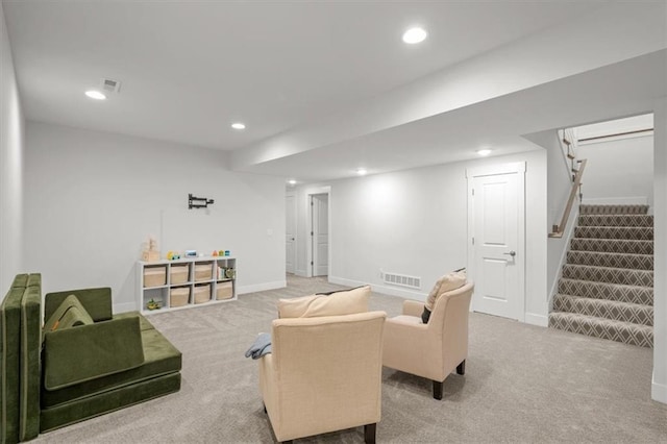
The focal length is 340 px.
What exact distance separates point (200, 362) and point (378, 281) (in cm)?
402

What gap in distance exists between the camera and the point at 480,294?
5094 millimetres

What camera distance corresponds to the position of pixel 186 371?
3.06 m

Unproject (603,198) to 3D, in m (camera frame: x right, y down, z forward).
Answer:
(5.53, -0.48, 6.93)

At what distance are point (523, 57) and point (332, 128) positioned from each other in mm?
2126

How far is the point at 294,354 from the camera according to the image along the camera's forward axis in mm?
1819

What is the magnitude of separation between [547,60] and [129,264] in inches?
224

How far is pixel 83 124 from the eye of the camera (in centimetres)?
459

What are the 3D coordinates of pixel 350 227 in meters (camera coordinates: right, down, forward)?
(0.37, 0.12, 7.21)

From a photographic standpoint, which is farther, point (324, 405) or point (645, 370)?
point (645, 370)

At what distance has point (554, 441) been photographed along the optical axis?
209cm

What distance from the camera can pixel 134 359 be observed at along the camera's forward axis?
2432mm

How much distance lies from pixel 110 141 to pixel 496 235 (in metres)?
5.85

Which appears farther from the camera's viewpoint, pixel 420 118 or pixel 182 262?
pixel 182 262

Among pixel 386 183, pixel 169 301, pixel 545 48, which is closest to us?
pixel 545 48

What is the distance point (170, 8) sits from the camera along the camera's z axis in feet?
6.94

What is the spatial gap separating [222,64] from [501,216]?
13.4 feet

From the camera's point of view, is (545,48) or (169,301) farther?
(169,301)

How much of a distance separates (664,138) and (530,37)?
1301 millimetres

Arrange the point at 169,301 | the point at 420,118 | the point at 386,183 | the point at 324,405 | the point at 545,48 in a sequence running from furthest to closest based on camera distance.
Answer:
1. the point at 386,183
2. the point at 169,301
3. the point at 420,118
4. the point at 545,48
5. the point at 324,405

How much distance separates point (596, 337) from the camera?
3.98 metres

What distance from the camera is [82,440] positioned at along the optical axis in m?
2.09

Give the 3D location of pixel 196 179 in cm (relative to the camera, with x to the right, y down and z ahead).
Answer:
(-239, -73, 589)
